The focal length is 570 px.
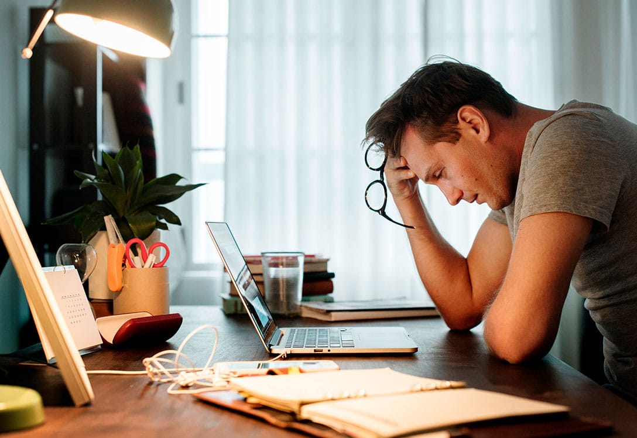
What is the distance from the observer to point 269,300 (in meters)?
1.56

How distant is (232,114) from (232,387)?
2.41 metres

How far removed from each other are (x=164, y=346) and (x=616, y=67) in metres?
2.82

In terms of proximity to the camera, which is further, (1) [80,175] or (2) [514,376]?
(1) [80,175]

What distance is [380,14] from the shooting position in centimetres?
301

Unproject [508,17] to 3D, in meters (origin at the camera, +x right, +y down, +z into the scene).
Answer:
(1.00, -1.06, 3.02)

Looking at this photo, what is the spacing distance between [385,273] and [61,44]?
182cm

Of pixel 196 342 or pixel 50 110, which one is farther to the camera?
pixel 50 110

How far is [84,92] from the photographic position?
91.7 inches

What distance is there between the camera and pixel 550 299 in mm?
943

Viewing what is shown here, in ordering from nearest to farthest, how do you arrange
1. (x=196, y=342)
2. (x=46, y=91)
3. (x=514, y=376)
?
(x=514, y=376), (x=196, y=342), (x=46, y=91)

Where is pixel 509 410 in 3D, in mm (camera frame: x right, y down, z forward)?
(183, 183, 549)

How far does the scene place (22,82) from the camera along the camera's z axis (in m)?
2.30

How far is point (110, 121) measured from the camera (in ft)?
8.79

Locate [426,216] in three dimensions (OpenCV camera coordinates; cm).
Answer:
(30, -1, 157)

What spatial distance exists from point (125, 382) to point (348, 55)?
250 centimetres

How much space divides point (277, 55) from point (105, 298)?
2.01 m

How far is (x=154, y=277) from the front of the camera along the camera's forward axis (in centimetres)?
125

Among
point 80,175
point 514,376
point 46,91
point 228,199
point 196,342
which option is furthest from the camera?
point 228,199

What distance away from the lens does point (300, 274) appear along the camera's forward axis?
1.57m

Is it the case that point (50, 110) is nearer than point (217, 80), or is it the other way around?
point (50, 110)

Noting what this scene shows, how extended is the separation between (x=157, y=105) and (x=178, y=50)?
1.05ft

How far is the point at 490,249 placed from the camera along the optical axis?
1.51 m
